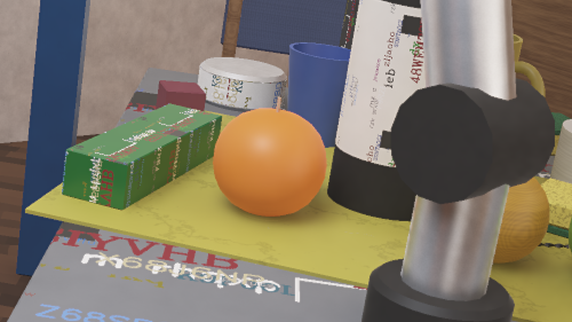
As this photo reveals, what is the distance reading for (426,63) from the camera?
656 millimetres

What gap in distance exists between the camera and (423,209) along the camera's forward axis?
0.663m

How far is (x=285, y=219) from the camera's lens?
33.58 inches

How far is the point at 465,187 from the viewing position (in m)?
0.631

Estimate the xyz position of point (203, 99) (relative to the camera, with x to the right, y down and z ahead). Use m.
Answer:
(-0.071, -0.053, 1.034)

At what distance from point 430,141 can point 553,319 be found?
0.177m

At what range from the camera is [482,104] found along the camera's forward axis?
623 millimetres

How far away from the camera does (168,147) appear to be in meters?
0.873

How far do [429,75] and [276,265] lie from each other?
18.0 cm

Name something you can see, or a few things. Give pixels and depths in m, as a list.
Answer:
- can (241, 84): 1.129 m
- box (140, 156): 0.829 m
- cup (318, 86): 1.029 m

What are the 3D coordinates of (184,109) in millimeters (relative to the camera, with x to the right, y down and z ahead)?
(-82, -41, 972)

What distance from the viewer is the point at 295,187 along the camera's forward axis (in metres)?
0.820

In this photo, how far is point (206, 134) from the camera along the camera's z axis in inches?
37.20
